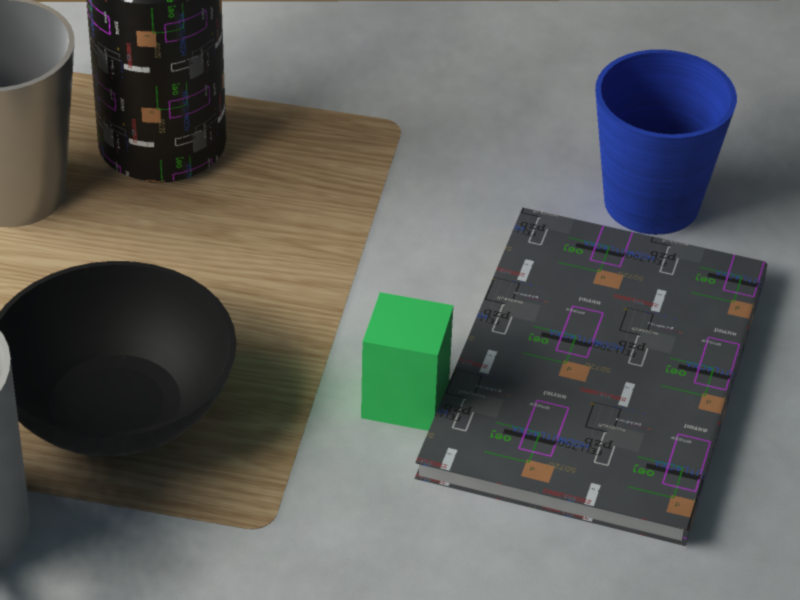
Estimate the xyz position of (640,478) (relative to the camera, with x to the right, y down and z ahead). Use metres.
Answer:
(0.119, 0.088, 1.171)

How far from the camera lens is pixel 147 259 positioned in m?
1.295

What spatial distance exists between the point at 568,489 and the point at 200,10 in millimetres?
328

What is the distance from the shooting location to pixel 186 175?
1.335 m

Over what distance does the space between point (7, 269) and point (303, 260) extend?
6.32 inches

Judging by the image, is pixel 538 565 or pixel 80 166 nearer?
pixel 538 565

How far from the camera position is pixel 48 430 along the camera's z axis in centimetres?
114.3

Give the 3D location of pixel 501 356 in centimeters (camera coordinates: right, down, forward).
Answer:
(5.3, 2.9, 123.0)

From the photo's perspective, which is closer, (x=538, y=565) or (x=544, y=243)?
(x=538, y=565)

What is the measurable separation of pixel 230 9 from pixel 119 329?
301mm

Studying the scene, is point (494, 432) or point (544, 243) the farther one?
point (544, 243)

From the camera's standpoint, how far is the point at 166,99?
129.3cm

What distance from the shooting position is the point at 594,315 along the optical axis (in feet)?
4.115

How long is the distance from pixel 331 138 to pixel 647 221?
0.193 m

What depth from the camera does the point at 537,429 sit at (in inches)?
46.98

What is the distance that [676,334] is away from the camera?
1.245 m

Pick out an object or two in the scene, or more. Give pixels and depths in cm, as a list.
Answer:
- block (406, 360): 117.7 cm
- cup (657, 164): 127.5 cm

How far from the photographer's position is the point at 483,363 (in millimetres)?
1226
